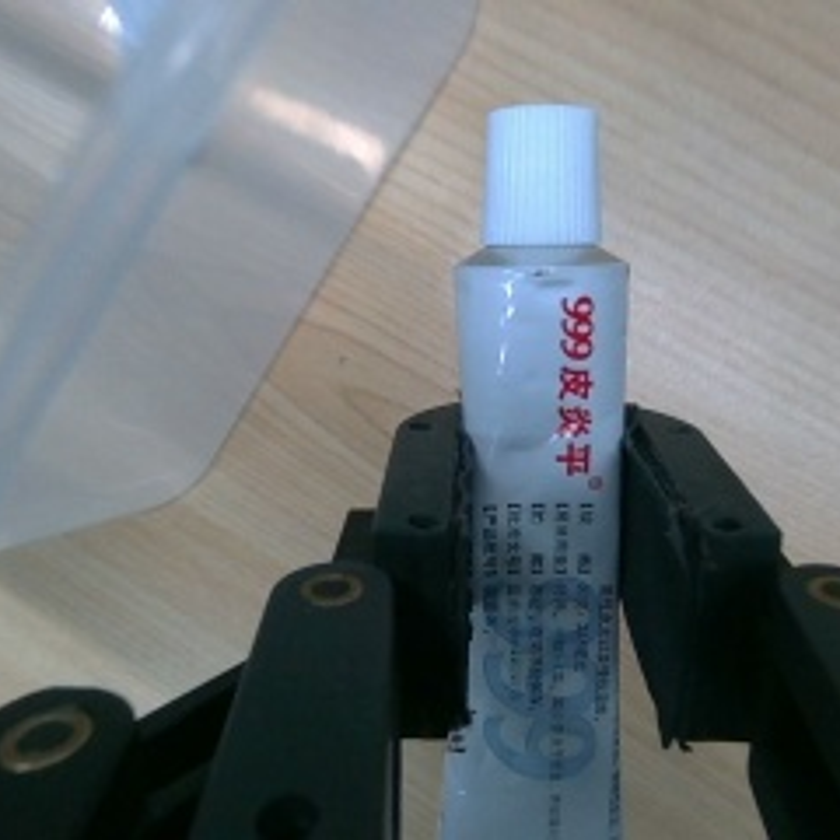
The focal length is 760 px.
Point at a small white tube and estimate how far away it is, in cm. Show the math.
Position in the image: (544, 285)
Endpoints: (478, 472), (618, 473)
Span in pixels = sqrt((618 - 478)**2 + (473 - 472)**2) = 140 px
Physical span ~ 1.7 cm
Distance from the camera = focal length * physical span / span in pixels = 760 * 1.7 / 140 = 9.2 cm
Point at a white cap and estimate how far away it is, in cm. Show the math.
Position in the image: (544, 134)
Endpoints: (542, 106), (542, 243)
Span in pixels = 243 - 106 = 137 px
Physical span ~ 1.6 cm
Distance from the camera = focal length * physical span / span in pixels = 760 * 1.6 / 137 = 8.9 cm
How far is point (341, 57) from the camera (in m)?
0.20
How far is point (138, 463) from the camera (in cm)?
20.0
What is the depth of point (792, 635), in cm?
6.7
